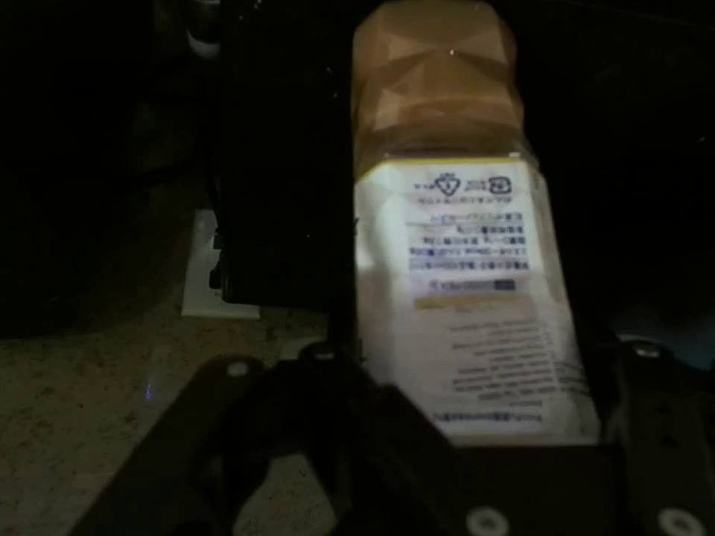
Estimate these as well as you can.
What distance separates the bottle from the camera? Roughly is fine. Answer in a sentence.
It's about 6 inches away.

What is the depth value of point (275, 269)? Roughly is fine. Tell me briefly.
15 inches or so.

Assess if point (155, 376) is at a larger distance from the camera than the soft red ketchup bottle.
This image doesn't seem to have a soft red ketchup bottle in it.

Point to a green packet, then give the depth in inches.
No green packet in view, so I can't say.

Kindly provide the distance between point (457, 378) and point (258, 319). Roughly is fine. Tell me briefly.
Best guess: 15 inches.

